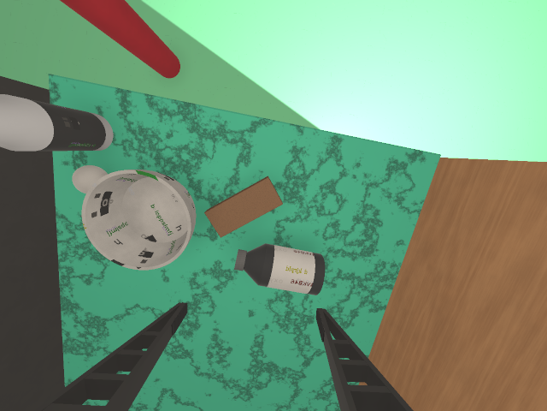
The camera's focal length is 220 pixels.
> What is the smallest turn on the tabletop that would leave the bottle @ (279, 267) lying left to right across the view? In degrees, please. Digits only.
13
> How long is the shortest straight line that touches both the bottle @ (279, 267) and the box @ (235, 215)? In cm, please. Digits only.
2.8
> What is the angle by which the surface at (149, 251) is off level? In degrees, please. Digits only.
76
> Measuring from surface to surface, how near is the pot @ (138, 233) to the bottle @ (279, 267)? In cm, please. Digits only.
6.8
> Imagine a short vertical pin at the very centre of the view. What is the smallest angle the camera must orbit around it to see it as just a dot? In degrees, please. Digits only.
15
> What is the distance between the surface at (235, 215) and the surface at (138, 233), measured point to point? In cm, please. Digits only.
15.2
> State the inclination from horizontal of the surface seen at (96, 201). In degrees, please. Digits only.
85
